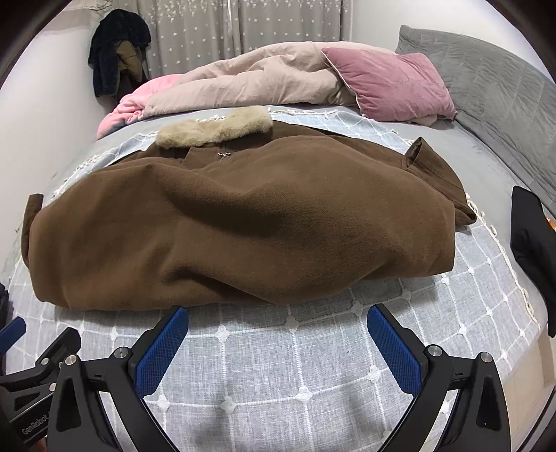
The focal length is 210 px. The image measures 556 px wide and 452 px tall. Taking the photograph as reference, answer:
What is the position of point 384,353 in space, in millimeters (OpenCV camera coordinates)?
(53, 55, 88)

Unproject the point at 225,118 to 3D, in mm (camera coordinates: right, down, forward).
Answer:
(-121, -287, 421)

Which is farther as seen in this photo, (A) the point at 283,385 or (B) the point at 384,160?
(B) the point at 384,160

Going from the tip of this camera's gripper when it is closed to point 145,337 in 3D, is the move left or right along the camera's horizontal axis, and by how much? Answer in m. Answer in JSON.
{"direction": "left", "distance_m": 0.062}

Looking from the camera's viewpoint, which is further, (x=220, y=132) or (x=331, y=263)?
(x=220, y=132)

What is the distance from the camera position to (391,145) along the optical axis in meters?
0.47

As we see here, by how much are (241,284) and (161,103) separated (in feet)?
3.05

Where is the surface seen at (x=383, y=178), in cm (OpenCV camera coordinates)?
(10.3, -6.4, 18.7)

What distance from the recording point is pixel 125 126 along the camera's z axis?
26.90 inches

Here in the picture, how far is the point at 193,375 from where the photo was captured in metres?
0.17

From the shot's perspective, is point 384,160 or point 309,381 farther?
point 384,160

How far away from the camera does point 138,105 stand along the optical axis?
0.68 m

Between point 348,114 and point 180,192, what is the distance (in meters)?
0.60

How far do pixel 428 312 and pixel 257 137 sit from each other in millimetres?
420

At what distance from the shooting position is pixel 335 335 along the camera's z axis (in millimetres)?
194

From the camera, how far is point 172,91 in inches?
26.63

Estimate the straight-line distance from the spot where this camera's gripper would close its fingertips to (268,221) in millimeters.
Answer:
73

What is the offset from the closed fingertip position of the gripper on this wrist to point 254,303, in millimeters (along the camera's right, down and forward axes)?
(-25, 21, 75)

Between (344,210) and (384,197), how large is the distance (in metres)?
0.05

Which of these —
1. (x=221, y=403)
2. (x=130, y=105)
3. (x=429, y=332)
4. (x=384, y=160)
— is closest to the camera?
(x=221, y=403)

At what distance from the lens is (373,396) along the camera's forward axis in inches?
5.93

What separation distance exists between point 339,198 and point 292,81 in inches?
27.83

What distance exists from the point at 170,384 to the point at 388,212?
261 mm

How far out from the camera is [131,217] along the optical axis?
0.636 feet

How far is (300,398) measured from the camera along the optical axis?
0.15m

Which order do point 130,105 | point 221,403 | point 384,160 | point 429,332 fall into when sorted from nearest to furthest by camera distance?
point 221,403 → point 429,332 → point 384,160 → point 130,105

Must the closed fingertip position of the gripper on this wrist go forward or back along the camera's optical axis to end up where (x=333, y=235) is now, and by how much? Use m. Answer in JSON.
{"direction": "forward", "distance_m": 0.041}
